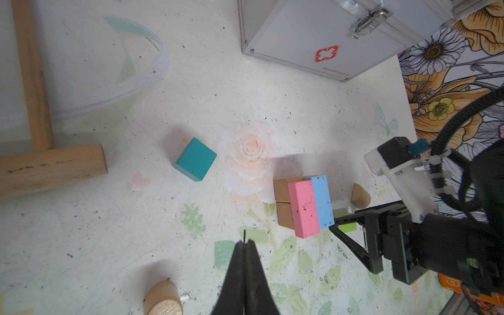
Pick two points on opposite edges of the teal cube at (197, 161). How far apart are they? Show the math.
Actual size ≈ 2.9 cm
Edges: (183, 152), (208, 169)
Size in the image = √((208 − 183)² + (169 − 152)²) = 30 px
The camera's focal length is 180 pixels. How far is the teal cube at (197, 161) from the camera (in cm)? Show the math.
Distance from the camera = focal length × actual size / size in the image = 180 × 2.9 / 30 = 17.4 cm
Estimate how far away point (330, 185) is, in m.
0.30
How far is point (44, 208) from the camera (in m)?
0.14
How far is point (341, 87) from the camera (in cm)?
37.2
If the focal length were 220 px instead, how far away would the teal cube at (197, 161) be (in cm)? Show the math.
Distance from the camera = focal length × actual size / size in the image = 220 × 2.9 / 30 = 21.3 cm
